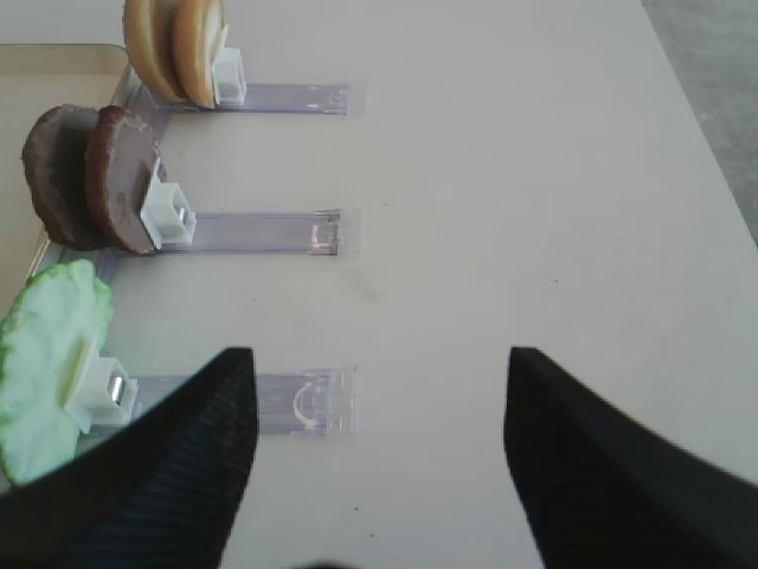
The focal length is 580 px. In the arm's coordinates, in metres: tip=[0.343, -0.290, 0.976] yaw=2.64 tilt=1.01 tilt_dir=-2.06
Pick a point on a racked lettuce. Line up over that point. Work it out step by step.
Racked lettuce: at (49, 362)
Spot straight below the gripper: (384, 561)
Offset right in the image ~ -0.156 m
Offset up in the image ~ 0.073 m
Image right, in the arm's axes = (cos(yaw), sin(yaw)) = (cos(2.64), sin(2.64)) = (-0.877, 0.481)
Image up, in the arm's axes = (-sin(yaw), cos(yaw)) = (-0.481, -0.877)
Move = offset right * image right + offset up * image up = -0.156 * (-0.877, 0.481) + 0.073 * (-0.481, -0.877) = (0.102, -0.139) m
New position = tip + move = (0.343, -0.290) + (0.102, -0.139) = (0.445, -0.429) m
Distance to move = sqrt(0.102**2 + (-0.139)**2) = 0.172 m
Already lined up (within 0.02 m)? 0.172 >= 0.02, so no
